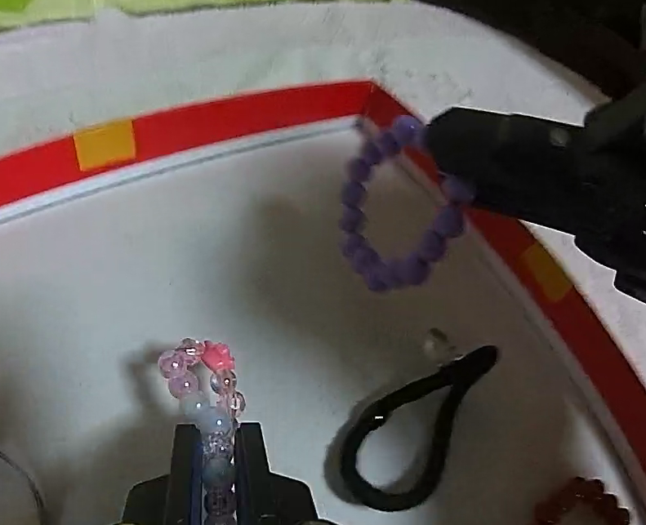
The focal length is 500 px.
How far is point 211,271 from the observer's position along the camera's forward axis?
0.591 feet

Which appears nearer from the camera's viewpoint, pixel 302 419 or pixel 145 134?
pixel 302 419

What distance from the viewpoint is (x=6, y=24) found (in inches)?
12.43

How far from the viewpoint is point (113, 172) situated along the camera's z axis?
0.651 feet

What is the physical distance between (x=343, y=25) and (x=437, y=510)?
0.383 metres

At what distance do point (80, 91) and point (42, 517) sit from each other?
245 millimetres

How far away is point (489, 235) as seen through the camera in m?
0.216

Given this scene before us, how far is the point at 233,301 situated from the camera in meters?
0.174

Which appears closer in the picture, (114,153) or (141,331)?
(141,331)

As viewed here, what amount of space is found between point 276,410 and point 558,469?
11.0 cm

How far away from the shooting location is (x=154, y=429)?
0.453 feet

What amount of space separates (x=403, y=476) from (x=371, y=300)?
6.8 centimetres

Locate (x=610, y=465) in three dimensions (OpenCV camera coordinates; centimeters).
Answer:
(12.3, 7.6, 16.9)

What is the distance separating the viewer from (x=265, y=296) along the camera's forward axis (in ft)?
0.587

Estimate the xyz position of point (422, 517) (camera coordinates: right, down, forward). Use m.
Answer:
(0.034, 0.077, 0.140)

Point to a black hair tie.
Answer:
[415, 427]

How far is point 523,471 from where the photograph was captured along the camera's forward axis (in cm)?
15.8

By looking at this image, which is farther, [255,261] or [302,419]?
[255,261]
